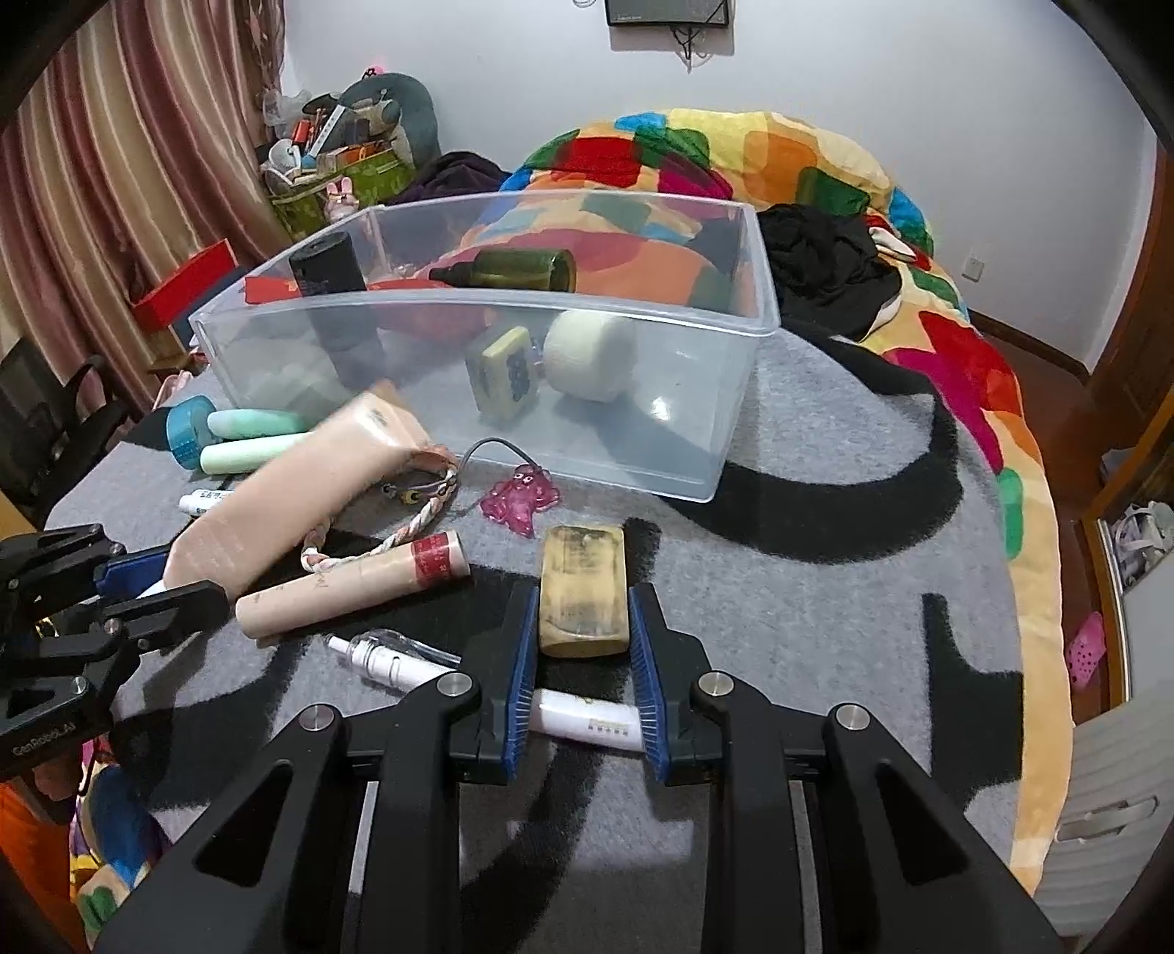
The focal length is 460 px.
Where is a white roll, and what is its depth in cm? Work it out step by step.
Pixel: (588, 352)
Endpoints: (543, 346), (635, 362)
Size in the image = √((635 - 543)² + (362 - 346)²) = 93 px
Real size ≈ 2.7 cm
Depth = focal length · real size / size in the image = 460 · 2.7 / 93 = 13.4 cm
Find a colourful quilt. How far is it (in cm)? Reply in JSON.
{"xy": [760, 160], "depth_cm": 59.4}
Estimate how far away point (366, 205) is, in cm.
131.2
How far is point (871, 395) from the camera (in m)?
0.183
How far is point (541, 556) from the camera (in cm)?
14.4
